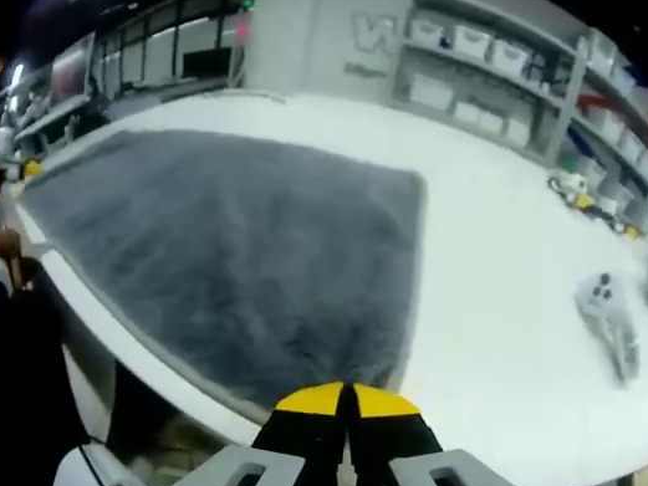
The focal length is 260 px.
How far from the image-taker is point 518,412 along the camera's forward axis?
10.2cm

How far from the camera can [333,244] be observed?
0.655 feet

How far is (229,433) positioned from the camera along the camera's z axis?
0.091m

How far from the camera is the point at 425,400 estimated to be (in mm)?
114

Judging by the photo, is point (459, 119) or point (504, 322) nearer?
point (504, 322)

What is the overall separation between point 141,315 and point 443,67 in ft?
9.361

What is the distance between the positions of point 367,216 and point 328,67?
111.58 inches

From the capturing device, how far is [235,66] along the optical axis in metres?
2.323

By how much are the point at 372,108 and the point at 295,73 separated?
6.428ft

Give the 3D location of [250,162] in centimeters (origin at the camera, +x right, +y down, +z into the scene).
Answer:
(-9.2, -10.2, 31.1)

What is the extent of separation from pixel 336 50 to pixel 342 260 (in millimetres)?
2891

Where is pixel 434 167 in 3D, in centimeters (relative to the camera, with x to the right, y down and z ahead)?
(19.0, -13.5, 41.8)

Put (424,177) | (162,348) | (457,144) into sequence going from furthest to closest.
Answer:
(457,144) → (424,177) → (162,348)

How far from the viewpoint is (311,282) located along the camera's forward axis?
16.9 centimetres

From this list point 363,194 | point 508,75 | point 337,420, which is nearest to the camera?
point 337,420

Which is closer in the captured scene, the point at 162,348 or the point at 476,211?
the point at 162,348

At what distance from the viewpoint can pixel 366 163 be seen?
1.092ft

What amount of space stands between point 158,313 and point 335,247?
13.2 cm

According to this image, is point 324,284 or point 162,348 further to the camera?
point 324,284

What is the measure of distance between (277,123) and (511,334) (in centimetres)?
54.5

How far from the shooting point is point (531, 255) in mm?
242

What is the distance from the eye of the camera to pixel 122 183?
260 millimetres

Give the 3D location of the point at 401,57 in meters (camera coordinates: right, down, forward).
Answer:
(0.718, -1.862, 2.065)
